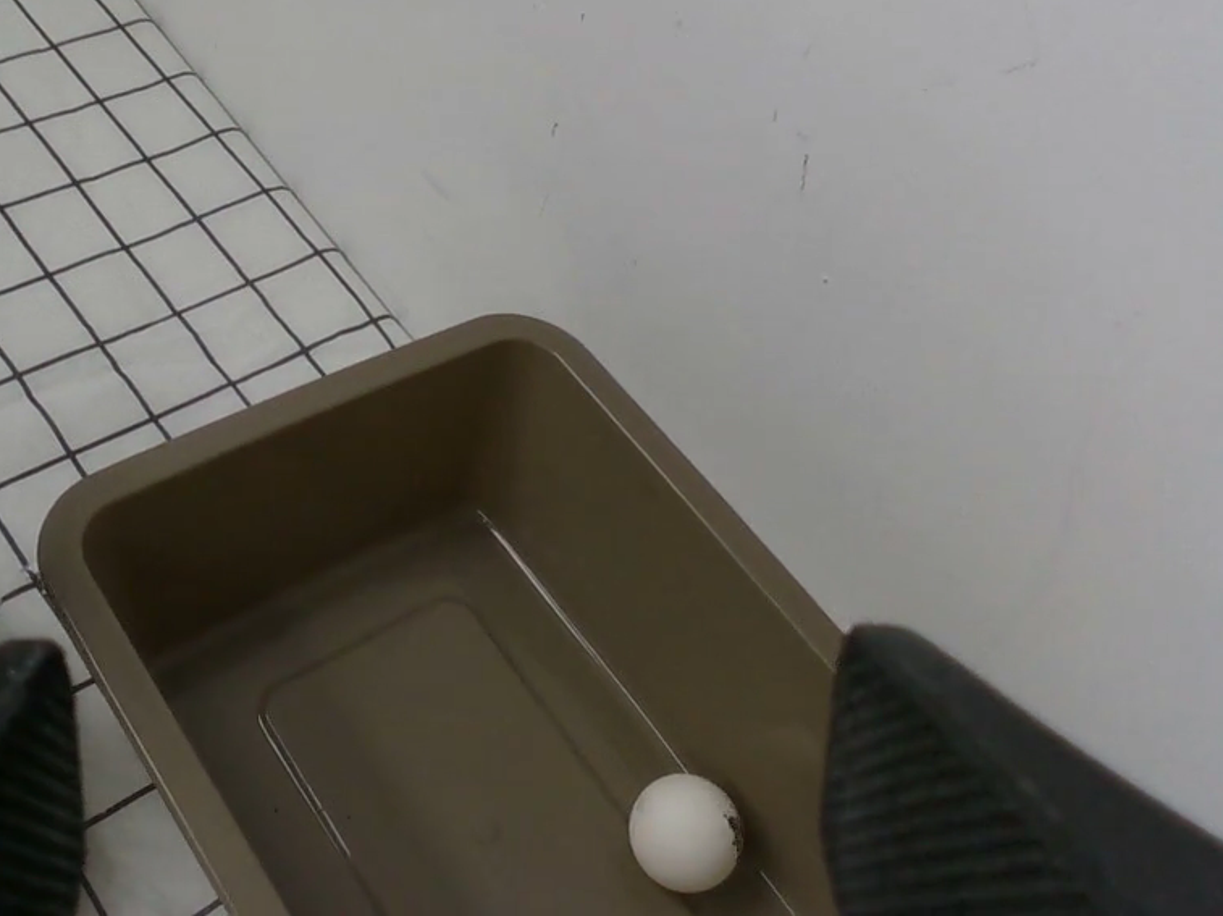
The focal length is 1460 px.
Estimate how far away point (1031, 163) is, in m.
0.397
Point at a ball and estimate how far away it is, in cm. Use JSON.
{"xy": [682, 816], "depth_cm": 52.2}
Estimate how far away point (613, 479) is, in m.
0.570
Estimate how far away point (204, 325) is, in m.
0.677
